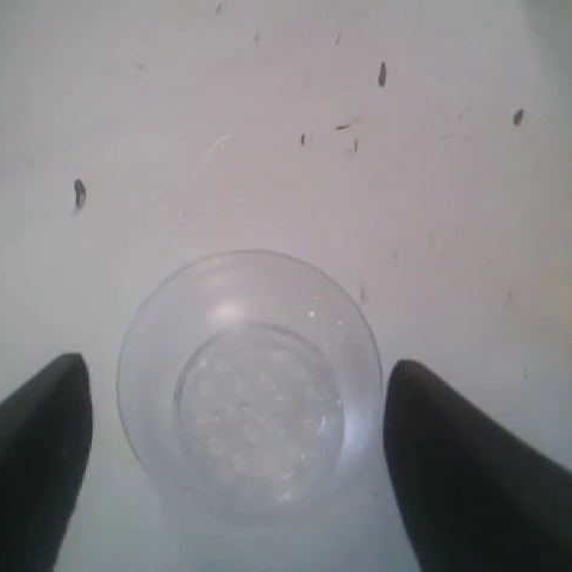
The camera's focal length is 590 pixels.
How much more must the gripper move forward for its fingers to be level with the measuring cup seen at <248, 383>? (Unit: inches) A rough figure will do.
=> about 3 inches
